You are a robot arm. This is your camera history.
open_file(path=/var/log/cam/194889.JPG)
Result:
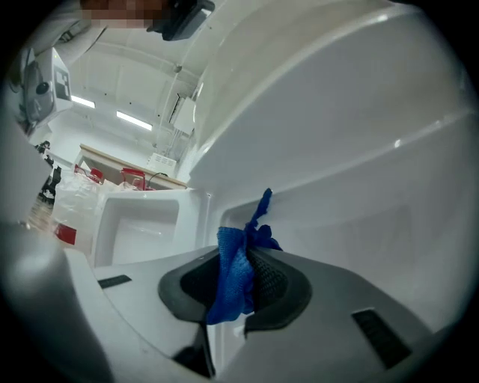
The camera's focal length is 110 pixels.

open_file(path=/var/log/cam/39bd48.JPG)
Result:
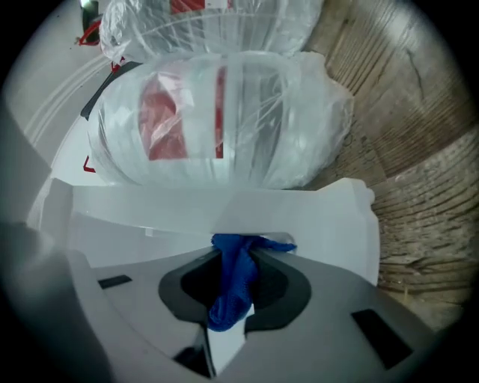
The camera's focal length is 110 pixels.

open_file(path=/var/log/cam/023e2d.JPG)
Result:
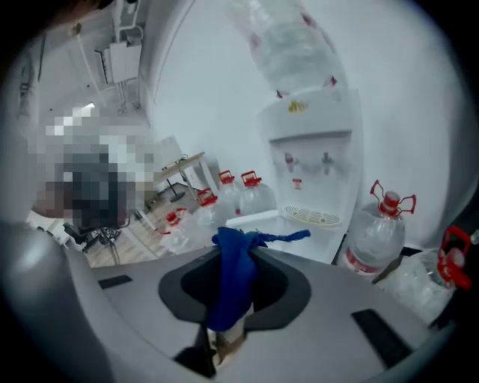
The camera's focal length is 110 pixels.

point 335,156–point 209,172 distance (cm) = 105
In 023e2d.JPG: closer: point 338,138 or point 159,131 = point 338,138
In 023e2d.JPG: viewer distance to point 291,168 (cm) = 38
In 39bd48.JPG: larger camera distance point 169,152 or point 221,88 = point 169,152
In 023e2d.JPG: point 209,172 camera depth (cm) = 113
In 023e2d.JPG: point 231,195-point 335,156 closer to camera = point 335,156
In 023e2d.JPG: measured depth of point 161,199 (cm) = 279
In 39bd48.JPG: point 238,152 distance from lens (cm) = 12
